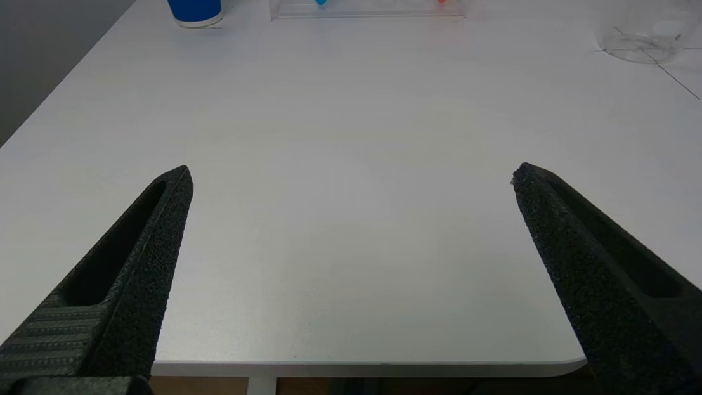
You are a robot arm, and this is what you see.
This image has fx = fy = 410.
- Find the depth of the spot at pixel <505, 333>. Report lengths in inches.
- The camera is 9.0 inches from the spot at pixel <505, 333>.
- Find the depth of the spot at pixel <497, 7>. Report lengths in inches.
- The camera is 20.5 inches from the spot at pixel <497, 7>.
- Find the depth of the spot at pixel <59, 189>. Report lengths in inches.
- The camera is 11.8 inches from the spot at pixel <59, 189>.
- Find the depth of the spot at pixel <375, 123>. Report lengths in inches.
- The camera is 14.1 inches from the spot at pixel <375, 123>.
